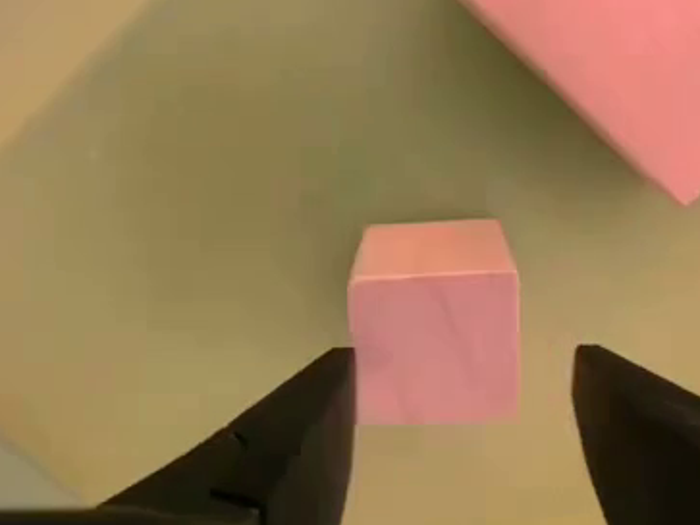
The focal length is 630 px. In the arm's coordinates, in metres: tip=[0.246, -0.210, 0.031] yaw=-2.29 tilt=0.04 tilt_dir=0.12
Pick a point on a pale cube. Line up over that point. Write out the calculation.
Pale cube: at (434, 317)
Where the gripper would land: (479, 379)
Gap right in the image ≈ -0.008 m
Gap up in the image ≈ 0.013 m
Image right, in the arm's axes = (cos(yaw), sin(yaw)) = (cos(-2.29), sin(-2.29)) = (-0.659, -0.752)
Image up, in the arm's axes = (-sin(yaw), cos(yaw)) = (0.752, -0.659)
Move = gap right × image right + gap up × image up = -0.008 × (-0.659, -0.752) + 0.013 × (0.752, -0.659) = (0.015, -0.003) m
Goal = tip + move = (0.246, -0.210) + (0.015, -0.003) = (0.261, -0.213) m
Length of the move = √(0.015² + (-0.003)²) = 0.015 m
Lined up to begin with (within 0.02 m)? 0.015 < 0.02, so yes
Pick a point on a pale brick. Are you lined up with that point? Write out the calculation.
Pale brick: at (627, 56)
Where the gripper would land: (479, 379)
Gap right in the image ≈ 0.025 m
Gap up in the image ≈ 0.053 m
Image right, in the arm's axes = (cos(yaw), sin(yaw)) = (cos(-2.29), sin(-2.29)) = (-0.659, -0.752)
Image up, in the arm's axes = (-sin(yaw), cos(yaw)) = (0.752, -0.659)
Move = gap right × image right + gap up × image up = 0.025 × (-0.659, -0.752) + 0.053 × (0.752, -0.659) = (0.023, -0.054) m
Goal = tip + move = (0.246, -0.210) + (0.023, -0.054) = (0.269, -0.264) m
Length of the move = √(0.023² + (-0.054)²) = 0.059 m
Lined up (within 0.02 m)? 0.059 ≥ 0.02, so no
